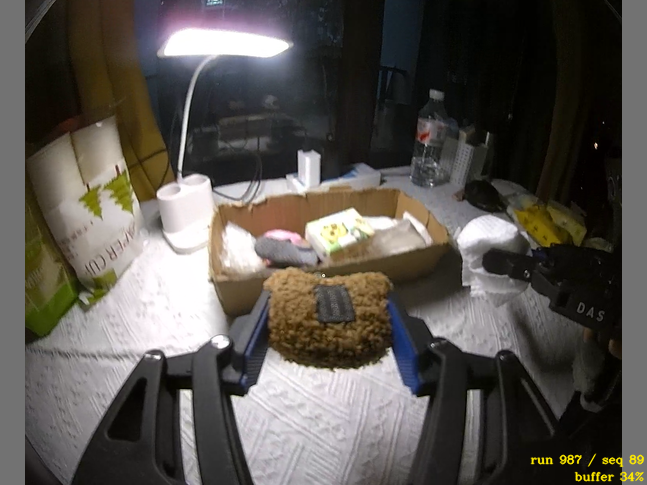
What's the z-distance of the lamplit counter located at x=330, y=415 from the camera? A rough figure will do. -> That's 16 cm.
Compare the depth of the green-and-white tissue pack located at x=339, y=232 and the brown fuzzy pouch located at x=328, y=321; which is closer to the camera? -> That's the brown fuzzy pouch.
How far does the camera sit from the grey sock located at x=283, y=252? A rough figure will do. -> 24 cm, roughly.
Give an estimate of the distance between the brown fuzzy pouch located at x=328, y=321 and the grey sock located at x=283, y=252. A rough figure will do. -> The distance is about 16 cm.
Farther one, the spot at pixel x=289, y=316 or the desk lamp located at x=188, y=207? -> That would be the desk lamp located at x=188, y=207.
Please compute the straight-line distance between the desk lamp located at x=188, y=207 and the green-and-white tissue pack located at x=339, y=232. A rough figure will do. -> That's roughly 23 cm.
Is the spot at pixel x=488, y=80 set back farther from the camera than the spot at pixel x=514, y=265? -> yes
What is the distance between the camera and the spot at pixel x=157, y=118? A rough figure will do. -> 32 cm, roughly.
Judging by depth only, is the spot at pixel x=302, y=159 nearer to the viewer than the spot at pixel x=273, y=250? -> no
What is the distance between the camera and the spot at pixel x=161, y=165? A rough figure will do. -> 37 cm or so.
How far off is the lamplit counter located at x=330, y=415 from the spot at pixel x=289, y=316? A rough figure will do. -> My estimate is 13 cm.
